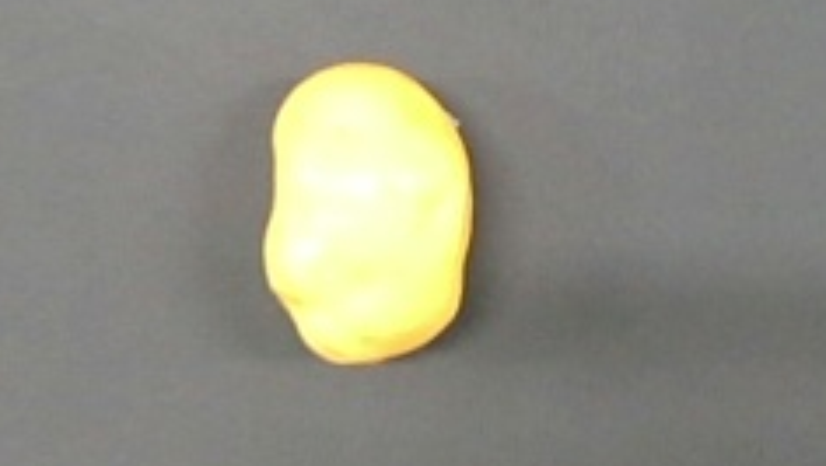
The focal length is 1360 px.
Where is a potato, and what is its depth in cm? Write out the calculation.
Position in the image: (365, 215)
Endpoints: (369, 64), (369, 362)
Size in pixels = 362 - 64 = 298 px
True size ≈ 9.3 cm
Depth = focal length × true size / size in pixels = 1360 × 9.3 / 298 = 42.4 cm
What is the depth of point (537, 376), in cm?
47.3
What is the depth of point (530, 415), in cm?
47.7
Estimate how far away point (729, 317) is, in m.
0.464
